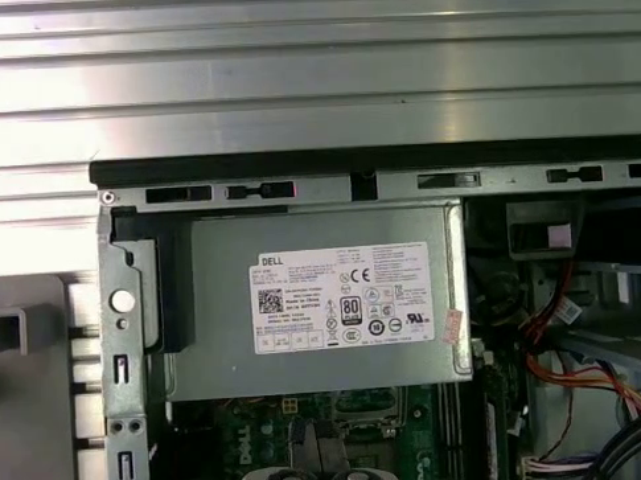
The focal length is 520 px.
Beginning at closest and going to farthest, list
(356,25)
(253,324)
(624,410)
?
(253,324), (624,410), (356,25)

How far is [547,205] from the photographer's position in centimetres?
23.6

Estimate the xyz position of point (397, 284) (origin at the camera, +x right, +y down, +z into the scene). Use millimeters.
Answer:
(32, 19, 227)

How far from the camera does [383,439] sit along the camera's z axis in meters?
0.366

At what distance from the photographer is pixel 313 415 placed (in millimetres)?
360

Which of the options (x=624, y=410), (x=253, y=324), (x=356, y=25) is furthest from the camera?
(x=356, y=25)

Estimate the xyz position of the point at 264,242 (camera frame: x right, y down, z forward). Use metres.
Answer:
(-0.024, 0.001, 0.221)

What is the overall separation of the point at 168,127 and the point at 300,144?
0.322 ft

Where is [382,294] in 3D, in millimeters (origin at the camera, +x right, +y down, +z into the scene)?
(26, 23, 226)

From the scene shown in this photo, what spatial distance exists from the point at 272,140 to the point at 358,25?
4.30 inches

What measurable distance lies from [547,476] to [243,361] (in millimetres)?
238

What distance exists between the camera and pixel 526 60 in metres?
0.405

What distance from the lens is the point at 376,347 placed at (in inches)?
8.88

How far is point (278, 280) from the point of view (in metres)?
0.222

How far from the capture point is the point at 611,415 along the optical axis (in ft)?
1.230

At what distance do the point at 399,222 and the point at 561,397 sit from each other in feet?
0.787

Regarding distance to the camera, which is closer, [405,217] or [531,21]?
[405,217]

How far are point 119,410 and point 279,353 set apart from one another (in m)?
0.067

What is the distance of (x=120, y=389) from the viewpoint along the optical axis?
20.0 cm

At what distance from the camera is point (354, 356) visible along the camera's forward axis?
225 millimetres

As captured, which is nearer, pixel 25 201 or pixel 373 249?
pixel 373 249

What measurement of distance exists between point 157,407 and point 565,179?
0.196 metres
